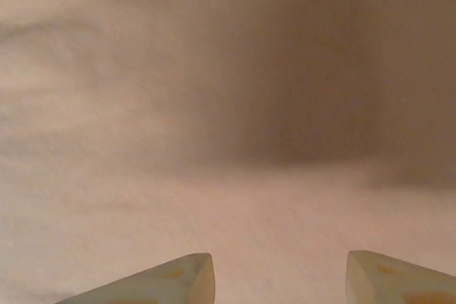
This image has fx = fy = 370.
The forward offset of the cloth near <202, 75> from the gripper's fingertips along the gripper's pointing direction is 48 mm.
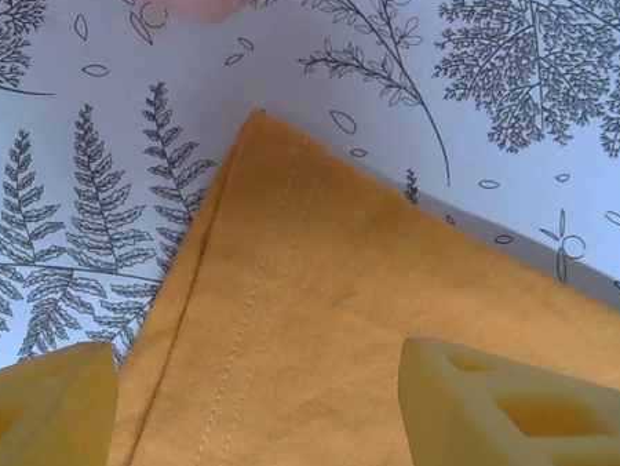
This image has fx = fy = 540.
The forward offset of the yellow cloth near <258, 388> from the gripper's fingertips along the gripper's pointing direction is 31 mm.
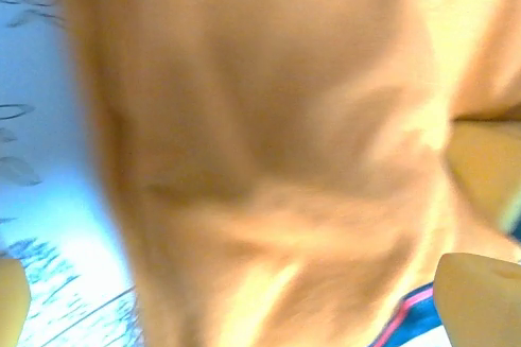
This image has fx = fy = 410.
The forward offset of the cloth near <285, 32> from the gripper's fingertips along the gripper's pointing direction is 58 mm.
